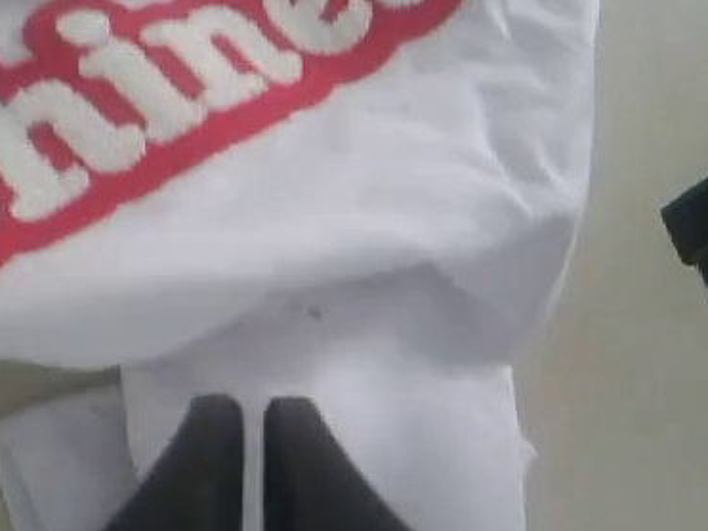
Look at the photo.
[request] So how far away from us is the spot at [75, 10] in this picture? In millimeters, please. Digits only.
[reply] 323
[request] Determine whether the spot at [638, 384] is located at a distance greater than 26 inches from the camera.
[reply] No
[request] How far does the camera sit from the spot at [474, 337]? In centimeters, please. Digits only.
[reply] 36.5
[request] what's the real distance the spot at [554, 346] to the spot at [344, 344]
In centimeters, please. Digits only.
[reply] 10.0
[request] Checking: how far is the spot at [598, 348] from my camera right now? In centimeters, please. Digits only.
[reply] 39.7
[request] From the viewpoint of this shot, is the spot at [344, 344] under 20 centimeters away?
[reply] No
